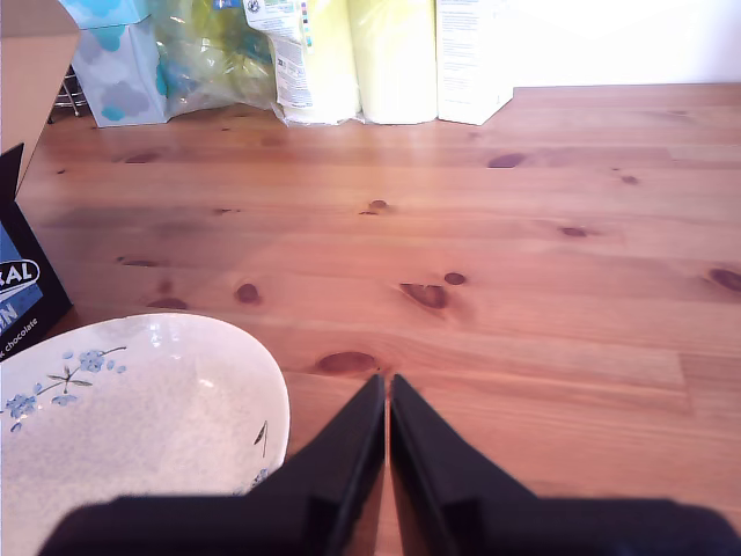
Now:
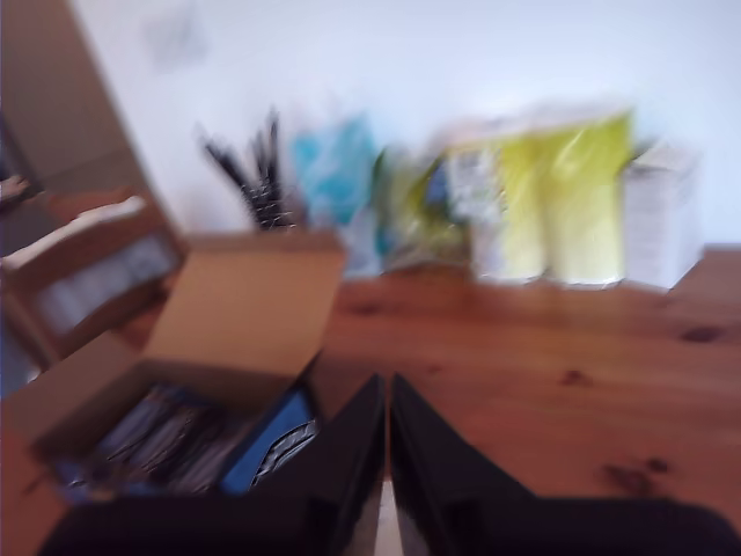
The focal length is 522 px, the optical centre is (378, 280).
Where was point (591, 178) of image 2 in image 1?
out of view
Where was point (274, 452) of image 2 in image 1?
out of view
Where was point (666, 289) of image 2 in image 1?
[477, 125]
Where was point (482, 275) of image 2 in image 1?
[286, 117]
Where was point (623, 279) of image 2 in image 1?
[436, 119]
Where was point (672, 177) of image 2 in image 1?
out of view
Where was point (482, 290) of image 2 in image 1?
[286, 134]
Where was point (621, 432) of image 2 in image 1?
[421, 252]
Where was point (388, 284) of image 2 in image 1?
[173, 131]
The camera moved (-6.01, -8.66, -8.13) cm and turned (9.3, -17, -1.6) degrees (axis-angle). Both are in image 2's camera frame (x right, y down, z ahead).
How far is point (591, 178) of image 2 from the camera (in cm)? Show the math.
Match in image 1: out of view, so can't triangulate
Depth by eye ≈ 61.6 cm
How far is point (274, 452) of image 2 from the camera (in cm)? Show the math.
Match in image 1: out of view, so can't triangulate
Depth by eye ≈ 42.7 cm
